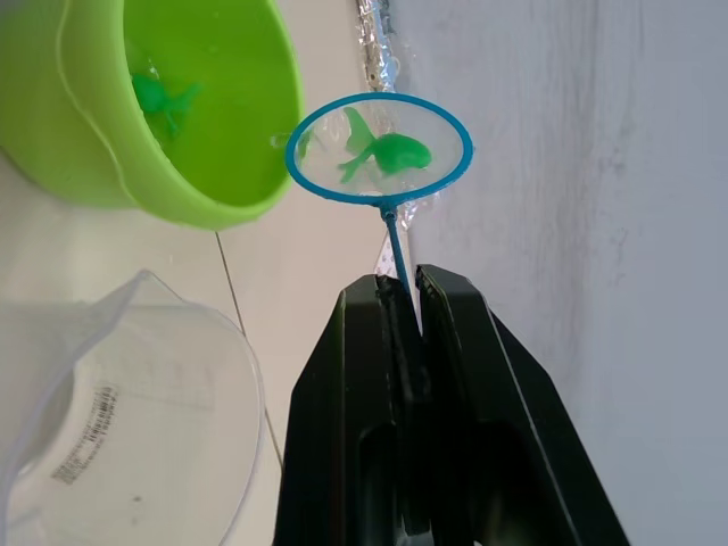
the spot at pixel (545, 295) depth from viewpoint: 72.1 cm
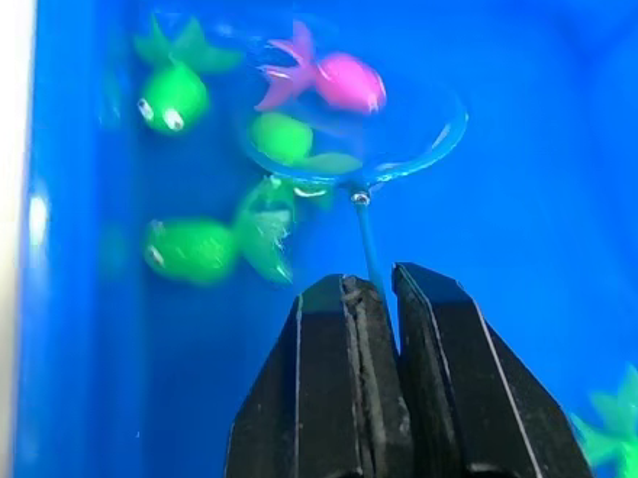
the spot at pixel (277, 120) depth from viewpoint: 18.1 cm
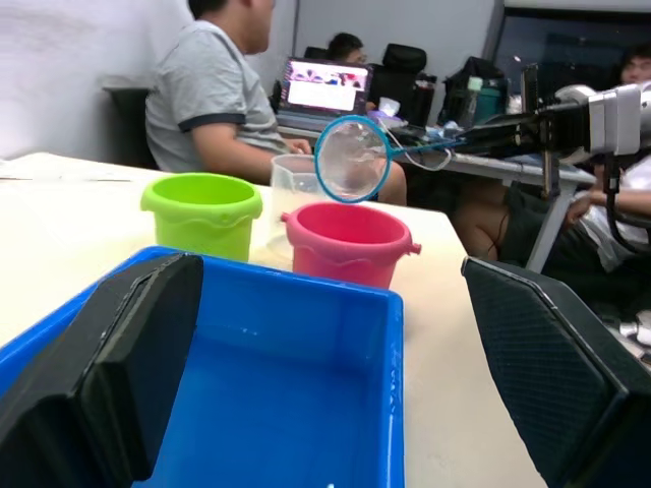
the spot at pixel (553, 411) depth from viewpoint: 6.5 cm
